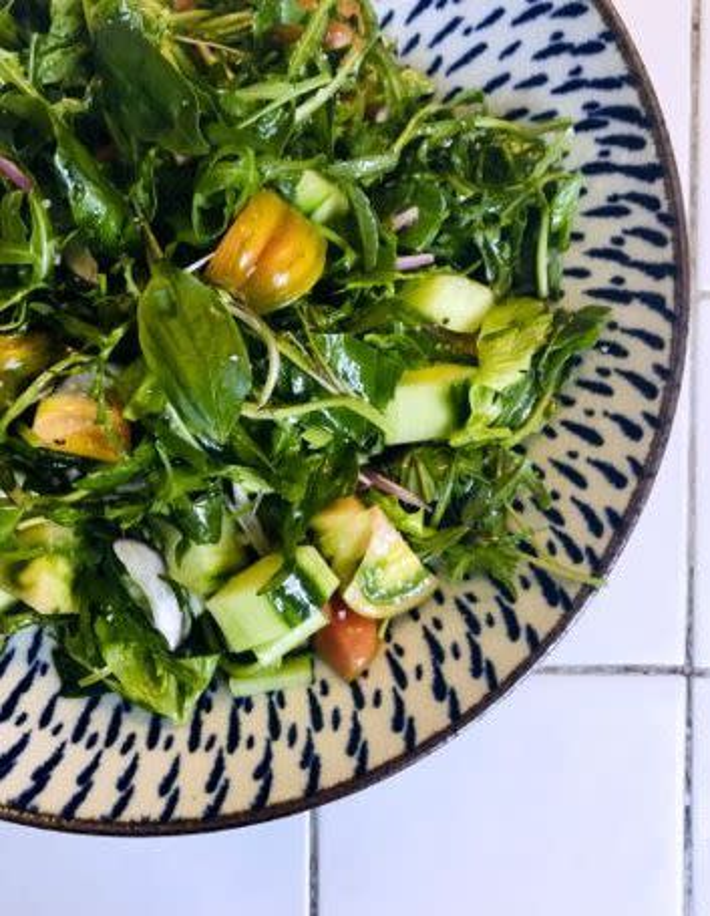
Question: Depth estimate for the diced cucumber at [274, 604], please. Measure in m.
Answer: Seen from the camera, the diced cucumber at [274, 604] lies at a depth of 0.427 metres.

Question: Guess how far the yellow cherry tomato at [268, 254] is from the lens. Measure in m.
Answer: From the viewpoint of this photo, the yellow cherry tomato at [268, 254] is 0.420 metres away.

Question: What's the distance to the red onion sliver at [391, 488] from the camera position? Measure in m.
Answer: The range from the camera to the red onion sliver at [391, 488] is 0.445 metres.

